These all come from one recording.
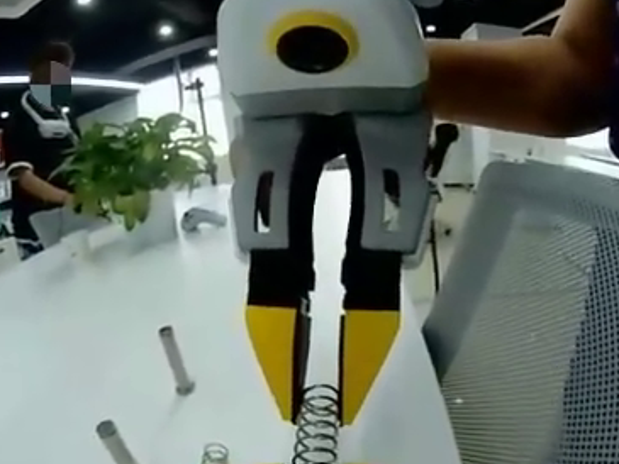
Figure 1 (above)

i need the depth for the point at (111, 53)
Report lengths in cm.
371cm

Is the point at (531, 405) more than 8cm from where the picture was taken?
Yes

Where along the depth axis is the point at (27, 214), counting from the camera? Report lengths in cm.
113cm

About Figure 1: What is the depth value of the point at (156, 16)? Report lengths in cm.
330cm

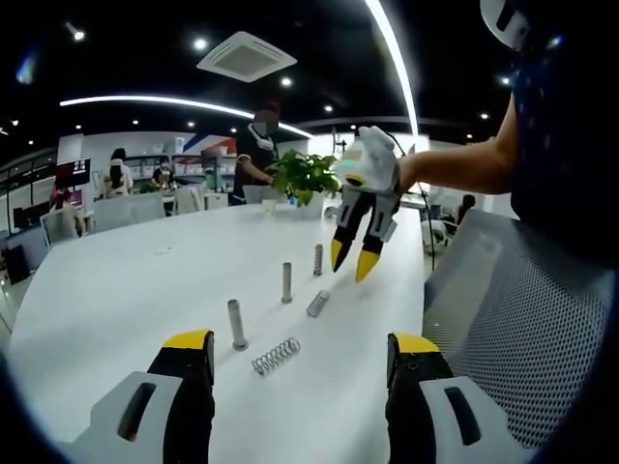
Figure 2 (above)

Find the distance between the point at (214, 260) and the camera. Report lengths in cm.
42cm

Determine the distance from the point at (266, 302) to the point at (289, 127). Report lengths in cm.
548cm

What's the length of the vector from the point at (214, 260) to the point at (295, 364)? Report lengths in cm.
32cm

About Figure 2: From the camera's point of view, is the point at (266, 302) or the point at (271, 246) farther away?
The point at (271, 246)

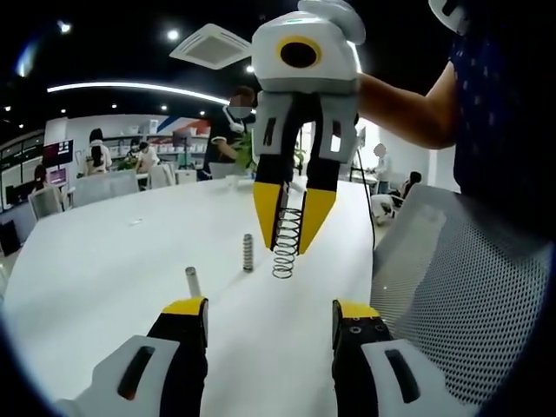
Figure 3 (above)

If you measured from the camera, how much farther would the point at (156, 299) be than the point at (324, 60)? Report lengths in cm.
10cm

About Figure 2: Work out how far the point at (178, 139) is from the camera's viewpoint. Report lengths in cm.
365cm

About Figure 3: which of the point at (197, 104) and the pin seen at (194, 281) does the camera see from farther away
The point at (197, 104)

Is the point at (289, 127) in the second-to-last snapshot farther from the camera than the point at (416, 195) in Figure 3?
Yes

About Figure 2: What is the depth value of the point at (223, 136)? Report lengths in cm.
450cm

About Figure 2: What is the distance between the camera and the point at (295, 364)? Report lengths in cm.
17cm

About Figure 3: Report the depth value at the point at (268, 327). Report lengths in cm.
17cm

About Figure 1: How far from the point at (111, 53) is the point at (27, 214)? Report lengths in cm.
371cm

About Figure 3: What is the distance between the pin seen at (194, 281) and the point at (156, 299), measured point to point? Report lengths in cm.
9cm

